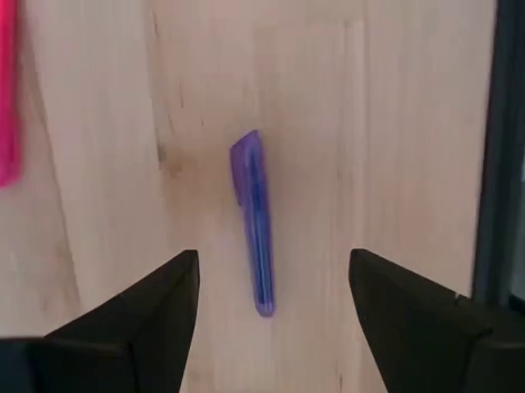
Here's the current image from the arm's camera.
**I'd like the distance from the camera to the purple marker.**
16.7 cm

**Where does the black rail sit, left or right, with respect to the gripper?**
right

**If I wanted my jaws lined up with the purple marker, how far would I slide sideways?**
left: 0.6 cm

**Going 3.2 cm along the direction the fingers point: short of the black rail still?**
yes

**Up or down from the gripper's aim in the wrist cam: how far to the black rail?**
up: 1.3 cm

